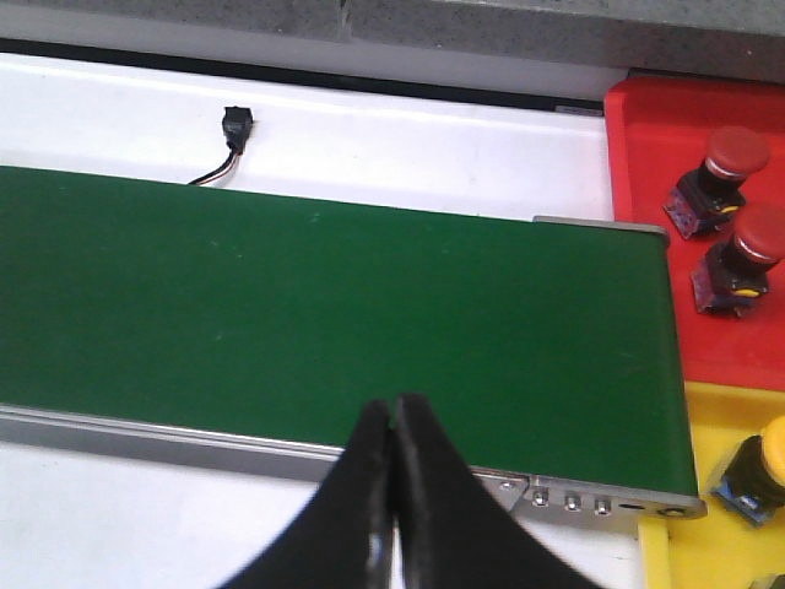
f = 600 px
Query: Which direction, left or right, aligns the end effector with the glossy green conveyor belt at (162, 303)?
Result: Left
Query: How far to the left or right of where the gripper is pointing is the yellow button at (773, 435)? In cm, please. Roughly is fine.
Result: 18 cm to the right
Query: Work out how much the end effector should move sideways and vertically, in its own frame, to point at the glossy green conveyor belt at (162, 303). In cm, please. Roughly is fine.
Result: 13 cm to the left, 6 cm down
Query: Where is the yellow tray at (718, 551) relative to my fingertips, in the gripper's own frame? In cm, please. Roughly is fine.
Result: 17 cm to the right, 18 cm down, 16 cm forward
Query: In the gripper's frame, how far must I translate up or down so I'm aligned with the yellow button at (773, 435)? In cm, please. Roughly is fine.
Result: 10 cm down
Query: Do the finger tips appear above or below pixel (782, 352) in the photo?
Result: Below
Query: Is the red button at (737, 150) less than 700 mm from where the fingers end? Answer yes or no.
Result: Yes
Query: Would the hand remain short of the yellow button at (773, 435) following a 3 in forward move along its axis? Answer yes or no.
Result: Yes
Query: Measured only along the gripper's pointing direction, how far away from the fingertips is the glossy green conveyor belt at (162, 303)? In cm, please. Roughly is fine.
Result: 20 cm
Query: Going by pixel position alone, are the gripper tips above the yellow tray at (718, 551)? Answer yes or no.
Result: Yes
